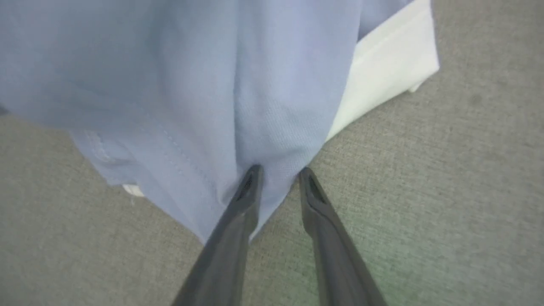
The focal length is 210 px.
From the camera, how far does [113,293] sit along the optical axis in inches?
4.05

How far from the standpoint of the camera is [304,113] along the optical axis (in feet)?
0.312

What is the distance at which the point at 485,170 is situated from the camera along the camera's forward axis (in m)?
0.093

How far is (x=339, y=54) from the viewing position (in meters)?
0.092

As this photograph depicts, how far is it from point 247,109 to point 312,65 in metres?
0.036

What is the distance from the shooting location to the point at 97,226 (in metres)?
0.116

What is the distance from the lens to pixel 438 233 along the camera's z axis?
90 millimetres

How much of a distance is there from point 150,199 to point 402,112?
13.9cm

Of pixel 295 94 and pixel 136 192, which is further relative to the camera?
pixel 136 192

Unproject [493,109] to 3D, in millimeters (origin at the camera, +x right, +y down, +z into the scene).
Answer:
(107, -21, 96)

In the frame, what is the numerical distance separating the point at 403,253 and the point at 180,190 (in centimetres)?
10.8

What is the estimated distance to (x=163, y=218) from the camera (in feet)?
0.363

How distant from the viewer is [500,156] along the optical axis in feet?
0.302

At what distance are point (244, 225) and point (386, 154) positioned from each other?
77 mm

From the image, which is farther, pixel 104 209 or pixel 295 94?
pixel 104 209

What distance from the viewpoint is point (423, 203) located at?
9.4 centimetres

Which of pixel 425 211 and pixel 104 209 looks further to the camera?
pixel 104 209

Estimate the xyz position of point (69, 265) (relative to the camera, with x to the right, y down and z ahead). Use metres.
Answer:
(-0.113, 0.063, 0.111)

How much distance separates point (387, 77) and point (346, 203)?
6.3 cm

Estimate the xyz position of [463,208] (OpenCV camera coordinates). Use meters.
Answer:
(0.086, 0.025, 0.091)

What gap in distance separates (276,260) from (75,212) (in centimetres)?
12.2
